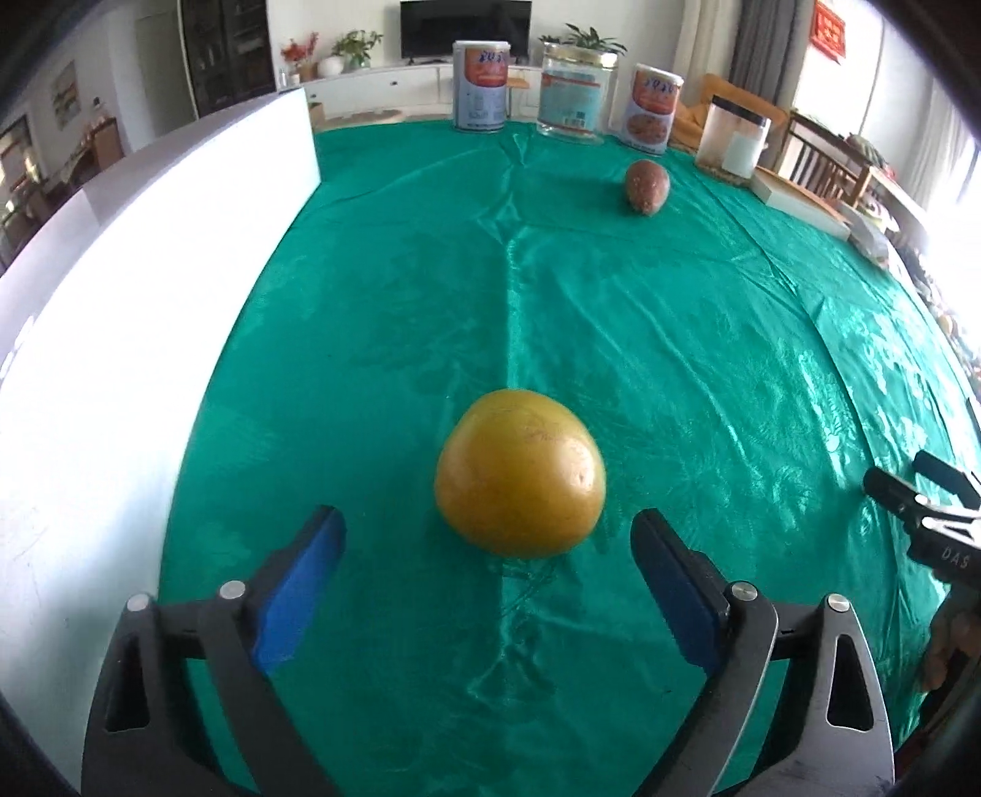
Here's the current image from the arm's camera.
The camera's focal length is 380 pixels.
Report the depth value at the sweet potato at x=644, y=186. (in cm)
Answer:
Close to 21.4 cm.
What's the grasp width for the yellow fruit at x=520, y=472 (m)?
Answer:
0.043 m or so.
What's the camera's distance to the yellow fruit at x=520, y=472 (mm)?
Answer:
Somewhere near 82 mm.
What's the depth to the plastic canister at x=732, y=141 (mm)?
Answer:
The camera is 274 mm from the plastic canister at x=732, y=141.
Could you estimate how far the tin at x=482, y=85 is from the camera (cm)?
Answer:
That's 27.4 cm.
